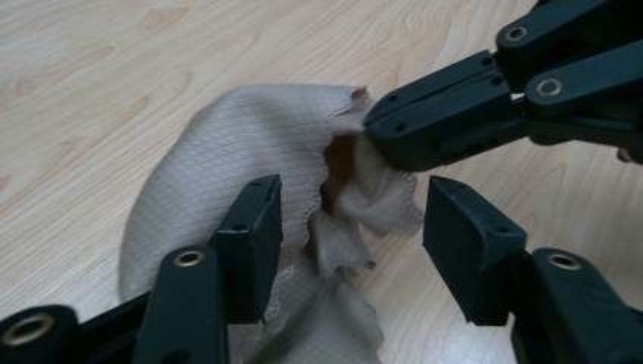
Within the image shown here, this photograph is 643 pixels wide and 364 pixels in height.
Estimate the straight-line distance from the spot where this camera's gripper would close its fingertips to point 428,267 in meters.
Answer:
0.08

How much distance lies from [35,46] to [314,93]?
237mm

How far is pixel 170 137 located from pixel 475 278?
18.3 cm

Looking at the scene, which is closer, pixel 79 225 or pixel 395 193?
pixel 395 193

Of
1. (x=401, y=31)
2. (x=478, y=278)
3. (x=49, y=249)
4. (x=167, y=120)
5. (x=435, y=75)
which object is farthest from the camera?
(x=401, y=31)

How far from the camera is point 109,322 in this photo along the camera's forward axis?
6.1 centimetres

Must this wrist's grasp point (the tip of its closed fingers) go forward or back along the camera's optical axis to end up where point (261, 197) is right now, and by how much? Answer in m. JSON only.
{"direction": "back", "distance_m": 0.030}

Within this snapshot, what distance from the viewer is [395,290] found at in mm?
160

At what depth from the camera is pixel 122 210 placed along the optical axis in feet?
0.55

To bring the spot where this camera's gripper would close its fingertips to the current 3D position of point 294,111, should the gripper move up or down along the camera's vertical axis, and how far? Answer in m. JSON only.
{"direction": "up", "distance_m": 0.029}

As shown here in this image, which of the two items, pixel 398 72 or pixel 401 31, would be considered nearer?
pixel 398 72

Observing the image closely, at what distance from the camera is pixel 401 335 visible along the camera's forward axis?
0.15 meters

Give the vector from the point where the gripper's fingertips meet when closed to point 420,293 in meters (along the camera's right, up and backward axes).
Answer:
(0.039, -0.047, -0.047)

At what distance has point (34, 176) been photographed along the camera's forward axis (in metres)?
0.17

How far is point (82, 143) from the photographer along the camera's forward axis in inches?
7.38

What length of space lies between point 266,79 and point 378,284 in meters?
0.15

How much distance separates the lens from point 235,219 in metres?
0.07

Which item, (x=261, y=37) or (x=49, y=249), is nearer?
(x=49, y=249)

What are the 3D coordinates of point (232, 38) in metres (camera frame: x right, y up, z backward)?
(-0.068, 0.109, -0.249)

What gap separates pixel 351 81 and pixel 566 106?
0.17 metres

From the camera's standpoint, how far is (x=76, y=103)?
0.20 metres

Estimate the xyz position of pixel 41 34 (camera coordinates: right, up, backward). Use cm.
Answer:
(-19.8, 10.5, -23.1)

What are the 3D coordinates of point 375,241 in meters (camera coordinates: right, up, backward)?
(0.028, -0.031, -0.172)

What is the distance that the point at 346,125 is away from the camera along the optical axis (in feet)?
0.33

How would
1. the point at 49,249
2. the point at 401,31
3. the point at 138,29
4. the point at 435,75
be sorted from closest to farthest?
the point at 435,75, the point at 49,249, the point at 138,29, the point at 401,31

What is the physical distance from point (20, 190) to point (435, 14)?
1.067 feet

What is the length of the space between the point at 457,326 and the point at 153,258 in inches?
5.36
